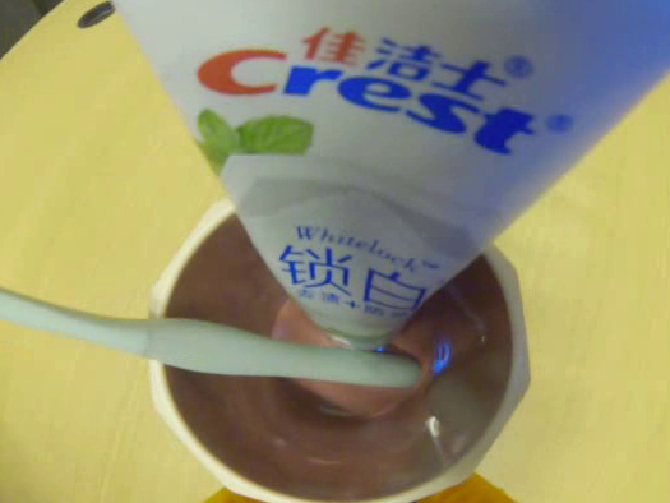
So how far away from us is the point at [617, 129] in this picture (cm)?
Approx. 23.6 cm.

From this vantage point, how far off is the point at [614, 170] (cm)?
Approx. 22.7 cm.

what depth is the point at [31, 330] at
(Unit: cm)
Approx. 22.8 cm.

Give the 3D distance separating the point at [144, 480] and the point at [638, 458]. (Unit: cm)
Approx. 29.0 cm.

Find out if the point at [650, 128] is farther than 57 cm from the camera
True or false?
False.

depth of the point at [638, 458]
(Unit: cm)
Approx. 16.6 cm.

